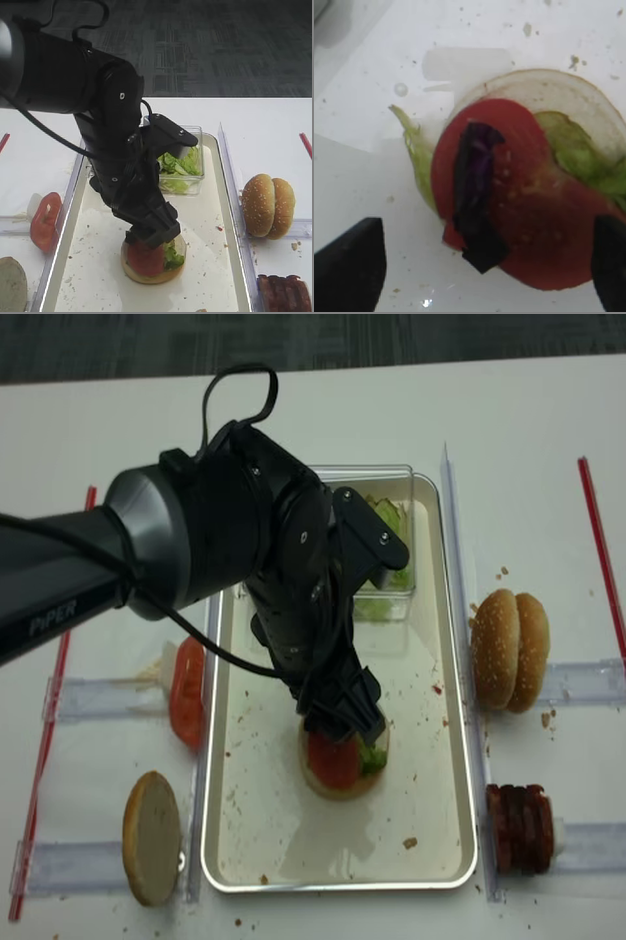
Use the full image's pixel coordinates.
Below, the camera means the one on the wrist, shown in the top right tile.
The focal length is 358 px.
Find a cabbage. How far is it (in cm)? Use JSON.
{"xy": [476, 193], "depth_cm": 13.1}
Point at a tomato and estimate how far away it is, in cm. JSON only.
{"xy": [526, 212], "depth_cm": 14.2}
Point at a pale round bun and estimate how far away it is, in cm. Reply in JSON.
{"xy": [585, 110], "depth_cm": 14.7}
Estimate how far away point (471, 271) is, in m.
0.184
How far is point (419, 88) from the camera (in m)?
0.161
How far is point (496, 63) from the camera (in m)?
0.159
